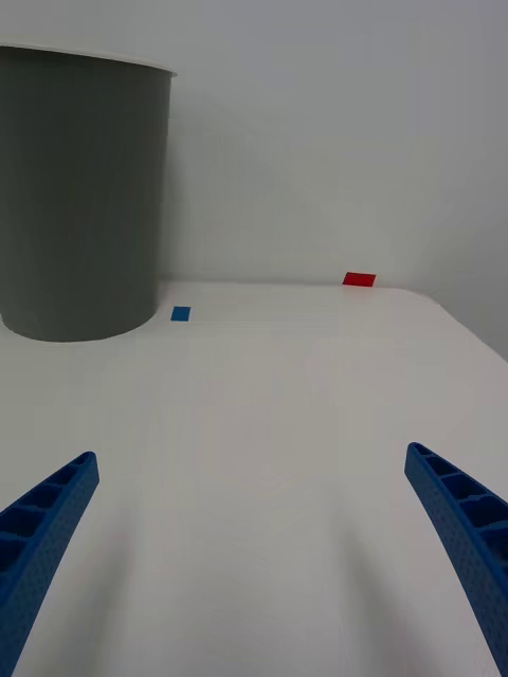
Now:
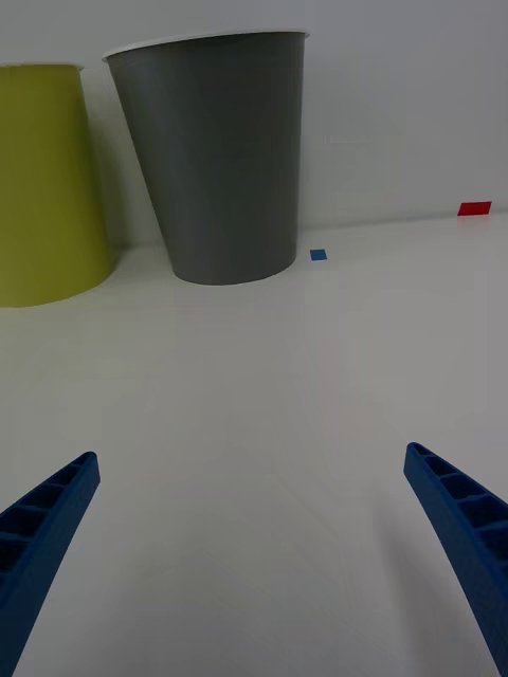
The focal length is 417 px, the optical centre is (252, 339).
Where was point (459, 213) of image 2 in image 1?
[344, 282]
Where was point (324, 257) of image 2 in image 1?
[189, 313]
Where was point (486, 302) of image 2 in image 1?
[337, 399]
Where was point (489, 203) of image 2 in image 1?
[374, 276]
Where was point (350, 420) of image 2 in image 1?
[113, 577]
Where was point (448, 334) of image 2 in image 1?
[282, 443]
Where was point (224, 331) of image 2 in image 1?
[19, 409]
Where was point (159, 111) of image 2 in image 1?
out of view
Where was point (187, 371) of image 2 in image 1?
out of view
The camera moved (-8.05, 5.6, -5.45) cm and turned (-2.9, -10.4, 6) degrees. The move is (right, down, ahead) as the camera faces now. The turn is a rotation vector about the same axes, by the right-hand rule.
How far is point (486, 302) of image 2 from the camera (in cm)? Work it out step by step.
In image 1: (337, 399)
Lens distortion: small
Without the rotation = (337, 399) rotated by (2.9, 10.4, -6) degrees = (424, 367)
Disparity in y = 367 - 302 = 65 px
Pixels from centre = 367 - 339 = 28 px
Depth = (focal length * move down - pixels from centre * move ahead) / disparity = (417 * 5.6 - 28 * (-5.45)) / 65 = (2335.2 - (-152.6)) / 65 = 2487.8 / 65 = 38.3 cm
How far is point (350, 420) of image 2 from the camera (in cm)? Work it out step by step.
In image 1: (113, 577)
Lens distortion: small
Without the rotation = (113, 577) rotated by (2.9, 10.4, -6) degrees = (218, 550)
Disparity in x = 218 - 350 = -132 px
Pixels from centre = 218 - 252 = -34 px
Depth = (focal length * move right - pixels from centre * move ahead) / disparity = (417 * (-8.05) - (-34) * (-5.45)) / (-132) = (-3356.85 - 185.3) / (-132) = -3542.15 / (-132) = 26.8 cm
